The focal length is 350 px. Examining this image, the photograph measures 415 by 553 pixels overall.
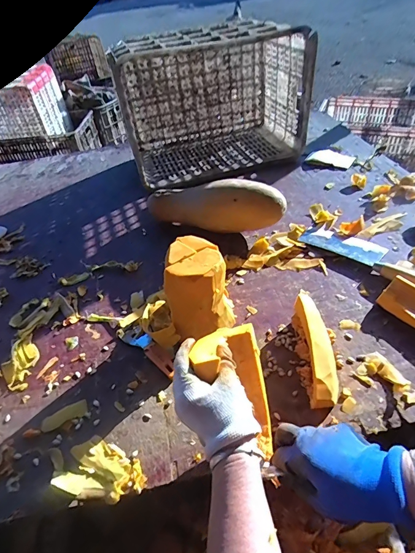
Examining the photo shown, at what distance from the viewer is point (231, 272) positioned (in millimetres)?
762

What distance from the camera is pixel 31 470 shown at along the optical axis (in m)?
0.494

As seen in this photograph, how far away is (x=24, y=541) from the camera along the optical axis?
1.654 ft

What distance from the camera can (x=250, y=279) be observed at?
2.428ft

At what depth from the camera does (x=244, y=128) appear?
1312 millimetres

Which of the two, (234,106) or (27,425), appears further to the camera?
(234,106)

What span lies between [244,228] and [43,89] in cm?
157.4

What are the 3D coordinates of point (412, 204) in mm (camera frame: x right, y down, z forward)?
(498, -176, 842)

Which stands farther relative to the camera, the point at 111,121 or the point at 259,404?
the point at 111,121

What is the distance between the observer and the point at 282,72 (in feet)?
3.522

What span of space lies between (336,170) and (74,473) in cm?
97.9

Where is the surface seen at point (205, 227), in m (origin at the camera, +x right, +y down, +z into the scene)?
(-0.004, -0.122, 0.866)

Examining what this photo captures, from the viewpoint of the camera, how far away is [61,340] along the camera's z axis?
2.172ft

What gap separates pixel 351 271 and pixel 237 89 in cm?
83.2

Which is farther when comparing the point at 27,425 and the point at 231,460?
the point at 27,425

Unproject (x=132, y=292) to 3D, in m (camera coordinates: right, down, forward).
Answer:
(-0.158, 0.035, 0.734)

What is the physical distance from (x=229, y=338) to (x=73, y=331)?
37.2 cm

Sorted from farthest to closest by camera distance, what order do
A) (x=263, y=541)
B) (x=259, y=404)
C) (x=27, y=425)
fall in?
(x=27, y=425)
(x=259, y=404)
(x=263, y=541)

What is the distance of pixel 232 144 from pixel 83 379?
0.968 meters

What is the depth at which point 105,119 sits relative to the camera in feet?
6.854

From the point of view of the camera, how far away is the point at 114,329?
66.7 centimetres

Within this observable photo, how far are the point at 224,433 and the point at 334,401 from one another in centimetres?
23.3

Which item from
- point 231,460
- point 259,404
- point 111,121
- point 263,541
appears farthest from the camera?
point 111,121
